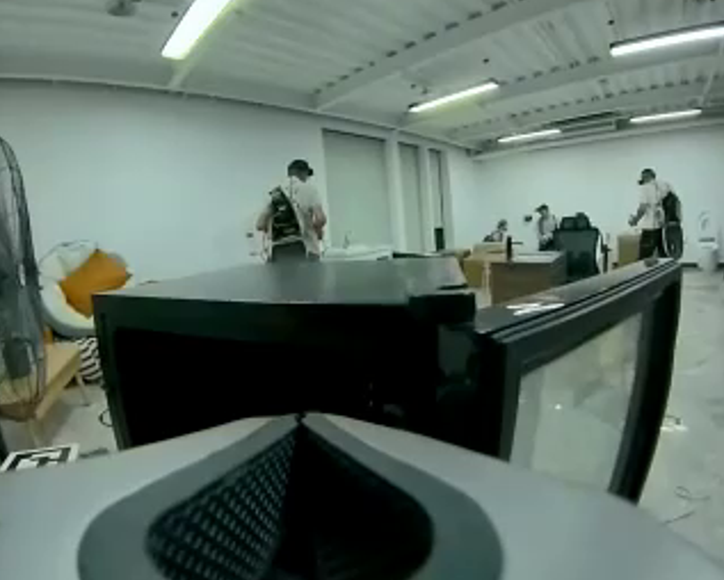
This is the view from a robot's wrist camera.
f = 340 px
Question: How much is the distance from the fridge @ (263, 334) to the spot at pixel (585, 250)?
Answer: around 455 centimeters

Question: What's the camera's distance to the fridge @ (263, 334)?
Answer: around 30 centimeters

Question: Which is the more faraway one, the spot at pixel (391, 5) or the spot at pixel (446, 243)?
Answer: the spot at pixel (446, 243)

